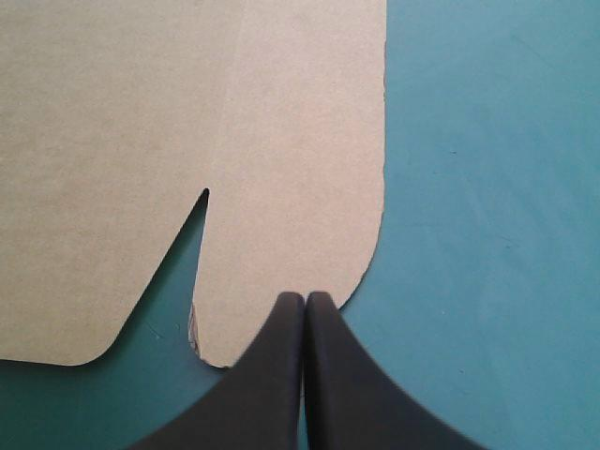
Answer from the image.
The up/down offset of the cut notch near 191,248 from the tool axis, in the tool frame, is 0.038 metres down.
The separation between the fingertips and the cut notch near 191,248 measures 0.140 metres.
